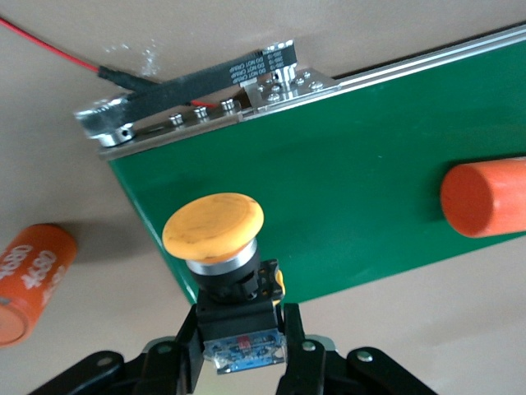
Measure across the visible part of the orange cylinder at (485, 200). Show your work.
Actual size: about 4.4 cm
Endpoints: (481, 162), (490, 235)
Size in the image = sqrt((490 - 481)^2 + (235 - 162)^2) = 74 px
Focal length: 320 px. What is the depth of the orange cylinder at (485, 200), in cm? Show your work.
Depth = focal length * actual size / size in the image = 320 * 4.4 / 74 = 19.0 cm
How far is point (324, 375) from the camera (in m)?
0.10
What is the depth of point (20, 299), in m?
0.20
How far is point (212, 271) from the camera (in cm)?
12.4
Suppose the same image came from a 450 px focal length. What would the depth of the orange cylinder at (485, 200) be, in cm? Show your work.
Depth = focal length * actual size / size in the image = 450 * 4.4 / 74 = 26.8 cm
